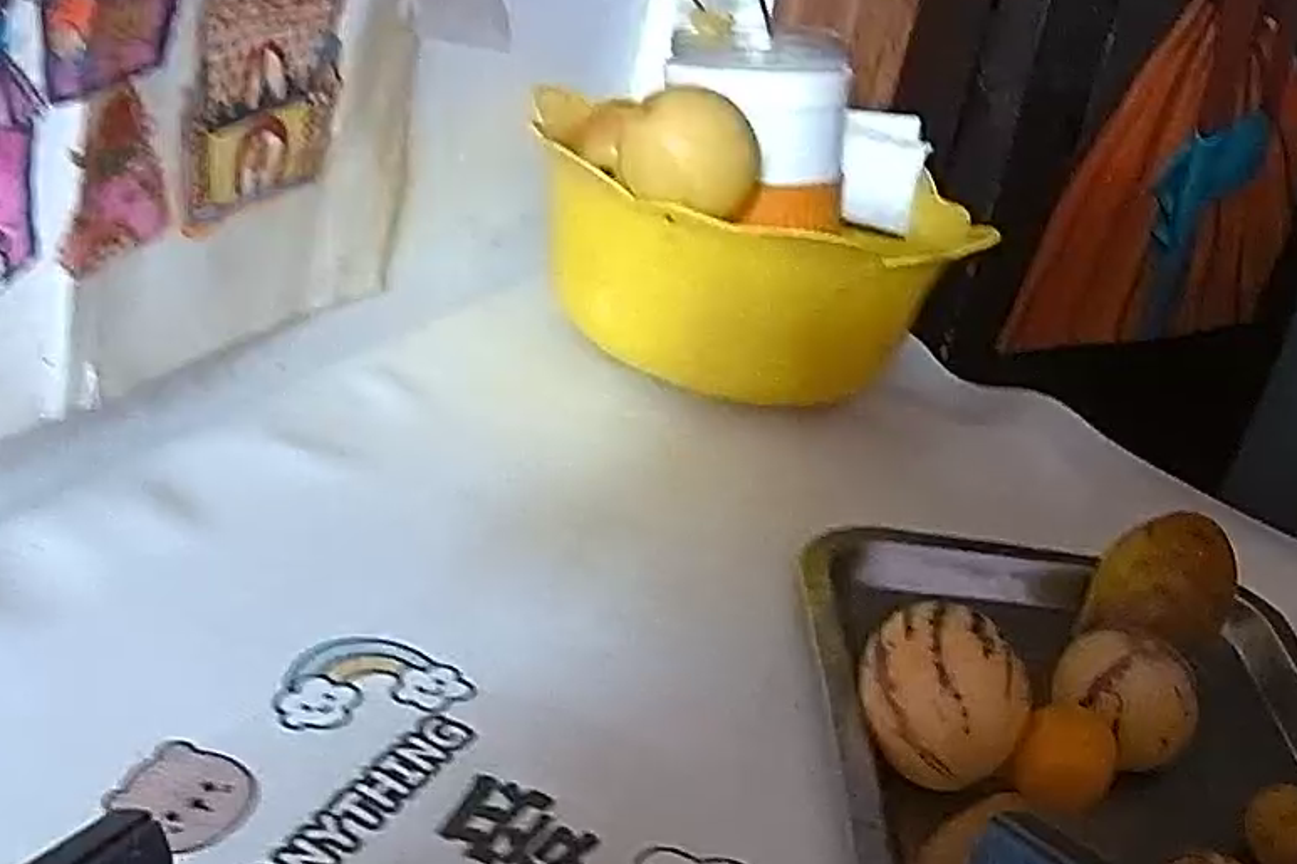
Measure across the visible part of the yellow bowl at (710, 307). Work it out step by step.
True span: about 16.7 cm
Edges: (550, 255), (923, 304)
Span in pixels = sqrt((923 - 550)^2 + (304 - 255)^2) = 376 px
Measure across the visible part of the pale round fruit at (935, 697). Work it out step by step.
True span: about 4.9 cm
Edges: (869, 731), (1019, 656)
Span in pixels = sqrt((1019 - 869)^2 + (731 - 656)^2) = 168 px
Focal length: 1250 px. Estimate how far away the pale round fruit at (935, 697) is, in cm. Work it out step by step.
Distance from the camera = focal length * true span / span in pixels = 1250 * 4.9 / 168 = 36.5 cm
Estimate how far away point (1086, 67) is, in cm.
83.5
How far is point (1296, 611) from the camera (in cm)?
50.7
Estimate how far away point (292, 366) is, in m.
0.489
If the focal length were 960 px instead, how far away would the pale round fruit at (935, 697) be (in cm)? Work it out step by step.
Distance from the camera = focal length * true span / span in pixels = 960 * 4.9 / 168 = 28.0 cm
